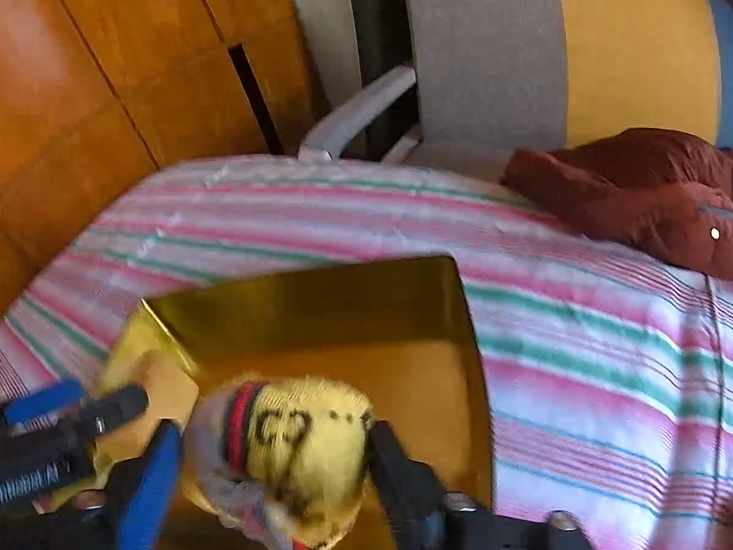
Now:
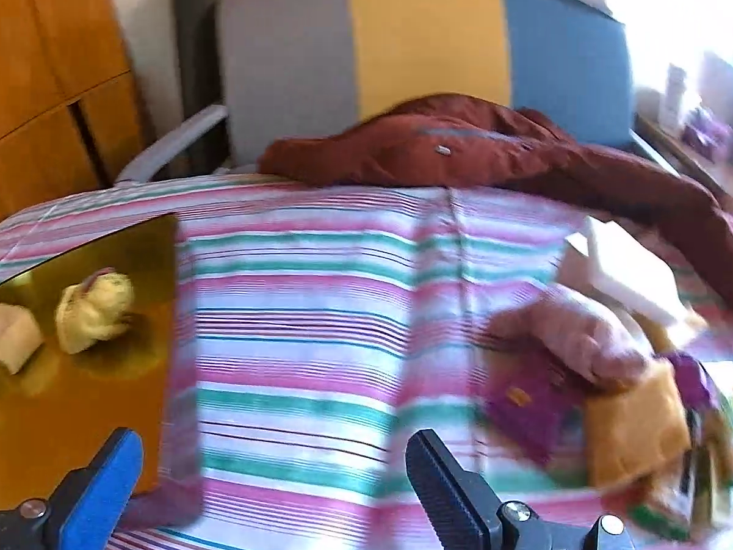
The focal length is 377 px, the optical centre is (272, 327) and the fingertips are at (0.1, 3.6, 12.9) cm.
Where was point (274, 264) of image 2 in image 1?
[558, 357]
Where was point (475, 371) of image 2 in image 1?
out of view
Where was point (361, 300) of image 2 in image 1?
[642, 438]
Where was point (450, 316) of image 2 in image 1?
[703, 474]
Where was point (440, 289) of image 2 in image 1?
[700, 432]
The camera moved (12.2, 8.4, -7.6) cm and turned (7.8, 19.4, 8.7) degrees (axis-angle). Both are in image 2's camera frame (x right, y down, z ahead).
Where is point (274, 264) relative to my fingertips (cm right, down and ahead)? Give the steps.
Match in image 1: (558, 357)
Lens distortion: too large to triangulate
Estimated depth ≈ 33.2 cm
Right of the camera = (x - centre x) × depth / focal length = (274 - 272) × 33.2 / 377 = 0.2 cm
Down from the camera = (y - centre y) × depth / focal length = (264 - 327) × 33.2 / 377 = -5.5 cm
Offset = (right, down, depth) - fingertips = (0.2, -5.5, 33.2) - (0.1, 3.6, 12.9) = (0.1, -9.1, 20.3) cm
Between the fingers? no
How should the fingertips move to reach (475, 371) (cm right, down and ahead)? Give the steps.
Match in image 1: out of view, so can't triangulate
Estimated depth ≈ 21.8 cm
Right of the camera ≈ 13.1 cm
Down from the camera ≈ 2.8 cm
Offset = (right, down, depth) - fingertips = (13.1, 2.8, 21.8) - (0.1, 3.6, 12.9) = (13.0, -0.8, 8.9) cm
Between the fingers? no
